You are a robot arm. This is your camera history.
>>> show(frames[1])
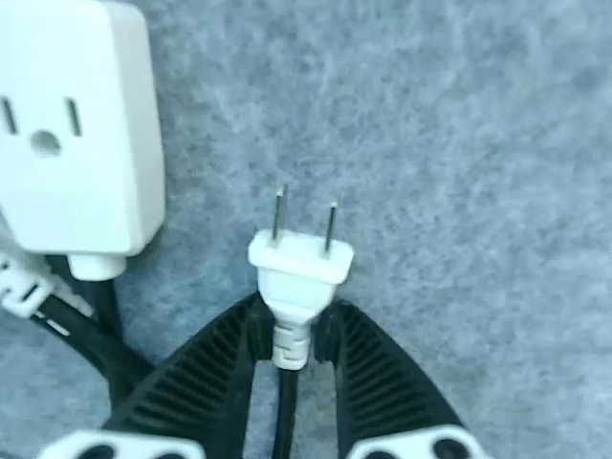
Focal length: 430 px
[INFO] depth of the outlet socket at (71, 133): 7.9 centimeters
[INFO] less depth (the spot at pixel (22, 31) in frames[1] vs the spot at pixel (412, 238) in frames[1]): the spot at pixel (22, 31) in frames[1]
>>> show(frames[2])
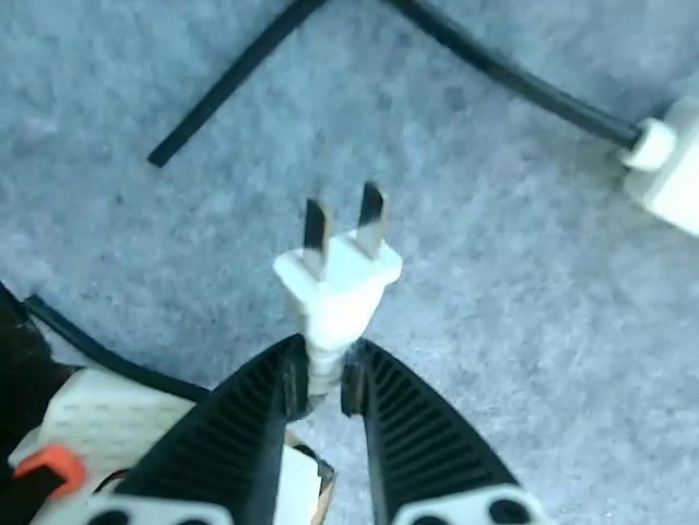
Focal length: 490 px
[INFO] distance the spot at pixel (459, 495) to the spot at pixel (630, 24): 11.4 centimeters
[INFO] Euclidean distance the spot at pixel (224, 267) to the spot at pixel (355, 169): 5.1 centimeters
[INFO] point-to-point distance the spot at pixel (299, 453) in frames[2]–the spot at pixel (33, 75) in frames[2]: 12.3 centimeters
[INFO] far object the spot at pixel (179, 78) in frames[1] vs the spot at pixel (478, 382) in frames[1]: the spot at pixel (478, 382) in frames[1]
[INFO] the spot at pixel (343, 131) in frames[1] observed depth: 9.2 centimeters
